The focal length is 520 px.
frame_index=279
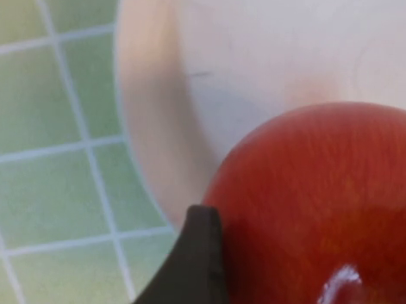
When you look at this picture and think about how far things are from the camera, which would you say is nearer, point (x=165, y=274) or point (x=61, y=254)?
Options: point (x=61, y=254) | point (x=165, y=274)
point (x=165, y=274)
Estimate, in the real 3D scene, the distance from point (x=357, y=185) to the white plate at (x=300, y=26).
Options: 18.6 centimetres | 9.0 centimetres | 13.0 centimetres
9.0 centimetres
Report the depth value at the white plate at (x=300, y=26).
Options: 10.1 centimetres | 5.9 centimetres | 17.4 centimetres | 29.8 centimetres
17.4 centimetres
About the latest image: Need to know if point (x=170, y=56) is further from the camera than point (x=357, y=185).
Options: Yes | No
Yes
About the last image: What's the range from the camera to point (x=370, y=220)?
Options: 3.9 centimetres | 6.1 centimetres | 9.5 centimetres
9.5 centimetres
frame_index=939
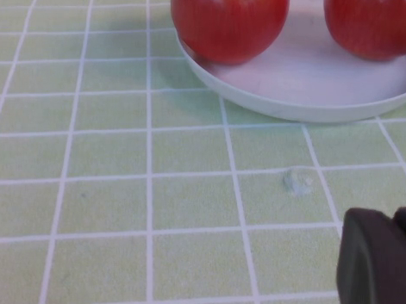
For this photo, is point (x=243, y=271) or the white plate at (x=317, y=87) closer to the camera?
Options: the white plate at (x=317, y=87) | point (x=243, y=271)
point (x=243, y=271)
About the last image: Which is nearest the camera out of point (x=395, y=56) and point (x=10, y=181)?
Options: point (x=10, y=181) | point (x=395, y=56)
point (x=10, y=181)
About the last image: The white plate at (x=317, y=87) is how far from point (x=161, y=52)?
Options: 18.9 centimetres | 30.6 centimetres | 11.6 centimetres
11.6 centimetres
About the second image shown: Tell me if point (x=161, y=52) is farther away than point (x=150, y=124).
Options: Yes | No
Yes
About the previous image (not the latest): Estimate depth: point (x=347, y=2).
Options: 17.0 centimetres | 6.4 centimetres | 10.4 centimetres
17.0 centimetres
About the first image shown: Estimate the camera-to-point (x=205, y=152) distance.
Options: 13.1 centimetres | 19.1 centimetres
19.1 centimetres
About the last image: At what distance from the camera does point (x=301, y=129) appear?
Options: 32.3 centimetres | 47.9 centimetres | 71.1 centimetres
32.3 centimetres
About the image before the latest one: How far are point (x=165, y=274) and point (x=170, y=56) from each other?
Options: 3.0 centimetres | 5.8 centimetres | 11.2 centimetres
11.2 centimetres
